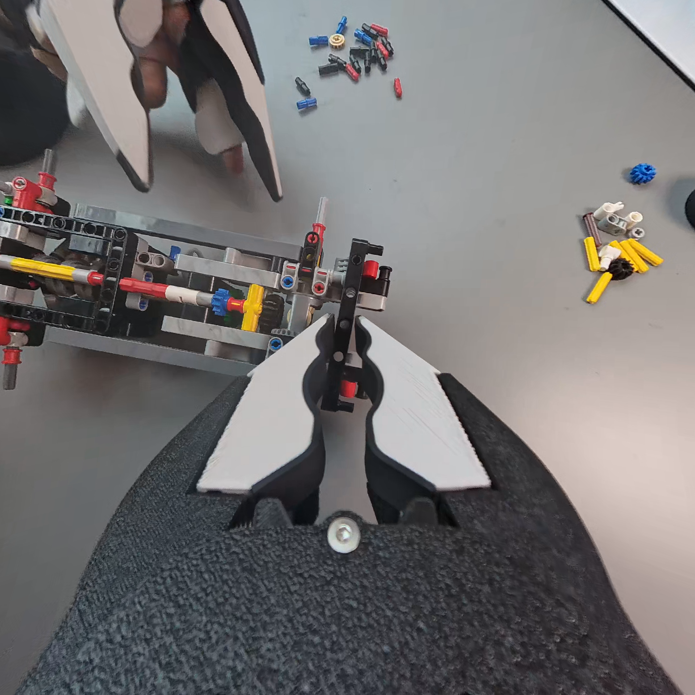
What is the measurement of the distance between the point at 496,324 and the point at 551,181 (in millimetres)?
116

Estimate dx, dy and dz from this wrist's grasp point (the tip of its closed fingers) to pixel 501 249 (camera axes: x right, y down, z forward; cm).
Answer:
(10.4, -5.2, 4.4)

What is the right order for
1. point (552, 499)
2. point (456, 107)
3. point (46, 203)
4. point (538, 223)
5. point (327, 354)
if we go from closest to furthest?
point (552, 499) < point (327, 354) < point (46, 203) < point (538, 223) < point (456, 107)

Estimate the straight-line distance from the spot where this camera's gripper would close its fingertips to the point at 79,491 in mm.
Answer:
190

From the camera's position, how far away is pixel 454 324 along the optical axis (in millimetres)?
186

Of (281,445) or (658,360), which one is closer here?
(281,445)

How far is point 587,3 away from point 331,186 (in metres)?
0.272

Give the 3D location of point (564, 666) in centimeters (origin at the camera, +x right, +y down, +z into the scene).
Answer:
(2.9, 4.2, 3.8)

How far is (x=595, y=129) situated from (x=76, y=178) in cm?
39.5

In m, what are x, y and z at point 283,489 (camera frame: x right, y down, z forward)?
(-0.015, 0.033, 0.067)

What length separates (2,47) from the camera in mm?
195

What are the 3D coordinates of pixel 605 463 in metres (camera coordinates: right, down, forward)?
(0.145, 0.065, 0.163)

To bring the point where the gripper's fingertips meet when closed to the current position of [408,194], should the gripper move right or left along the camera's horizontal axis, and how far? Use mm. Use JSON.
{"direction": "right", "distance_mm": 44}

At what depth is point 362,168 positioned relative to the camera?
0.217 meters

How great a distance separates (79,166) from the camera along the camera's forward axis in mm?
230

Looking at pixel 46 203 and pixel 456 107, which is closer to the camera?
pixel 46 203

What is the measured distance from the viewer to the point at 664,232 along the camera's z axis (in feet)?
0.634

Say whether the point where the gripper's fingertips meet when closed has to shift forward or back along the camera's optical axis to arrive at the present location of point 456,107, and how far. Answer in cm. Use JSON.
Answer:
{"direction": "forward", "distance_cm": 7.3}

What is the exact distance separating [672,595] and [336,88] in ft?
1.272

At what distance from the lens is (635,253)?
0.611 feet

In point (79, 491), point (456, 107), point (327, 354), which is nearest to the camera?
point (327, 354)

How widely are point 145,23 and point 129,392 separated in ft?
0.667

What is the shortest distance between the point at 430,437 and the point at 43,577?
0.774ft

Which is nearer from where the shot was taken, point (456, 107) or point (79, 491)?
point (79, 491)

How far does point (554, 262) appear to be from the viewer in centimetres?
19.2

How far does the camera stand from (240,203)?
21.5cm

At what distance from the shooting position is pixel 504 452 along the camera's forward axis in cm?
7.1
